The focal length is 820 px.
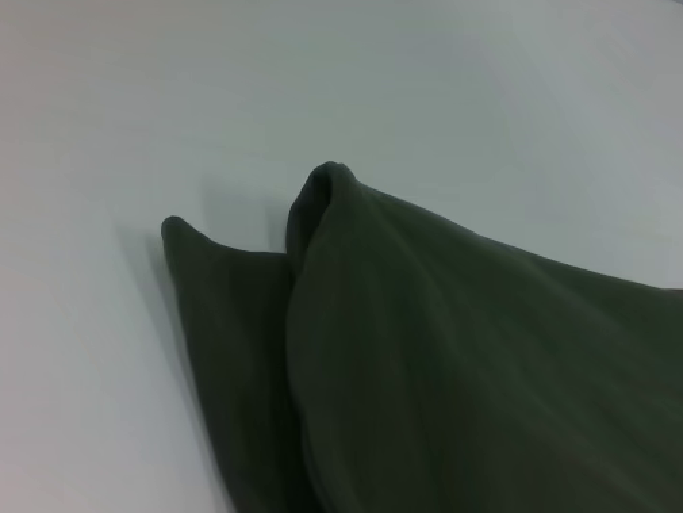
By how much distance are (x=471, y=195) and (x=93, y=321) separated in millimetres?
253

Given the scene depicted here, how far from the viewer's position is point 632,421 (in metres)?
0.315

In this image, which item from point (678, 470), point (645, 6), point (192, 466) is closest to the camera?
point (192, 466)

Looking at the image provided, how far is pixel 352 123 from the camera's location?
46.5cm

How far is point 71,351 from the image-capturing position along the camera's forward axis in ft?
0.838

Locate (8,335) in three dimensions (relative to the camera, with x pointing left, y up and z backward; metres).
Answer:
(0.102, -0.024, -0.250)

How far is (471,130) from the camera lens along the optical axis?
0.532 meters

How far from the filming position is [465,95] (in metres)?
0.572

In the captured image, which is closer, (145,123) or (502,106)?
(145,123)

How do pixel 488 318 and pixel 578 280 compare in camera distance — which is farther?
pixel 578 280

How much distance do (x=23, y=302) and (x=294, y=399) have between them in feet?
0.305

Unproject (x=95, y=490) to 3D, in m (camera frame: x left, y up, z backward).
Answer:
(0.068, -0.064, -0.223)

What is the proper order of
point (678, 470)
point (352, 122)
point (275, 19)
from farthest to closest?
1. point (275, 19)
2. point (352, 122)
3. point (678, 470)

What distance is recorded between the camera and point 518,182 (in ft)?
1.653

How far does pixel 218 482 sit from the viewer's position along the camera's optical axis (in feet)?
0.797

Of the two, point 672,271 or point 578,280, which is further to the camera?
point 672,271

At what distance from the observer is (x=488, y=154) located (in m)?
0.514

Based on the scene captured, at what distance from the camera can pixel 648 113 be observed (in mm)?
720

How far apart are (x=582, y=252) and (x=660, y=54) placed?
1.683 ft

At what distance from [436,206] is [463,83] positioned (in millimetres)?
184

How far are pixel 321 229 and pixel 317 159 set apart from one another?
113 mm

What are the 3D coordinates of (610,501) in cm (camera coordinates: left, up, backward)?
(-8.4, -7.7, -26.4)

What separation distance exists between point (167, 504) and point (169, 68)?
25.6 centimetres
